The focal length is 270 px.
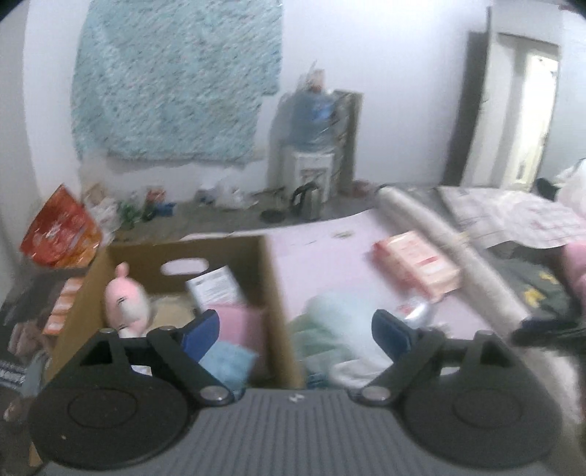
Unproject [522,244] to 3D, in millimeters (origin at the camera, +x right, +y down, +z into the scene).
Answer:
(581, -14, 549)

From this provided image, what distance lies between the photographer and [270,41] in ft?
4.376

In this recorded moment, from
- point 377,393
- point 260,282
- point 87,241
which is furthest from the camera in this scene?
point 87,241

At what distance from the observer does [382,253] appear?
571 millimetres

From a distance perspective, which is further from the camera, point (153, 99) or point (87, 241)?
point (153, 99)

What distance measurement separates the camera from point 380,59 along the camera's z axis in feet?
5.163

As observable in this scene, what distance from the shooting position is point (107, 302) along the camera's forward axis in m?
0.317

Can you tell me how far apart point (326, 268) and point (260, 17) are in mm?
1625

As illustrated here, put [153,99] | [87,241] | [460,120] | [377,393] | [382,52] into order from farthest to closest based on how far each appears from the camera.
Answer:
[460,120] → [382,52] → [153,99] → [87,241] → [377,393]

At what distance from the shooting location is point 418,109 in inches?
74.64

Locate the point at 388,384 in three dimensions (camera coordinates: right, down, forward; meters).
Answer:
(0.023, 0.036, 0.064)

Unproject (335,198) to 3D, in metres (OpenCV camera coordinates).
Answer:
(0.244, -0.359, 1.922)

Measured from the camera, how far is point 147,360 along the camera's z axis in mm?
80

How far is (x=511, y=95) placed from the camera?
203.5cm

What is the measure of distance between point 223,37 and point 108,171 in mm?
1094

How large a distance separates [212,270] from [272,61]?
1548 millimetres

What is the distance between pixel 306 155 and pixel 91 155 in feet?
4.558

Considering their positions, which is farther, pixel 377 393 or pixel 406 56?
pixel 406 56

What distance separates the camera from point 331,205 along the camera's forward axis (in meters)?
1.837

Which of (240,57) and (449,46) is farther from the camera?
(449,46)

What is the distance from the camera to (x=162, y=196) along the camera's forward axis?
5.344 ft

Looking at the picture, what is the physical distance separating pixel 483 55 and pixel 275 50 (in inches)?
74.67

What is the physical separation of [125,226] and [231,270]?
53.79 inches
